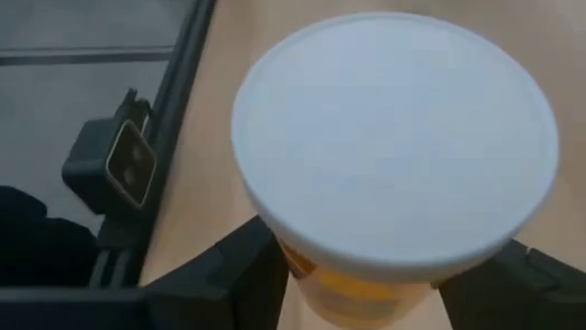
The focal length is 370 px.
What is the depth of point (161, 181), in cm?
25.0
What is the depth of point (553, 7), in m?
0.388
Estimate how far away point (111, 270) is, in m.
0.209
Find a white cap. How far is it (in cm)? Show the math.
Location: (395, 140)
Endpoints: (234, 146), (557, 146)
Apparent size = 557 - 234 = 323 px
Physical size ~ 4.5 cm
Distance from the camera = focal length * physical size / apparent size = 370 * 4.5 / 323 = 5.2 cm
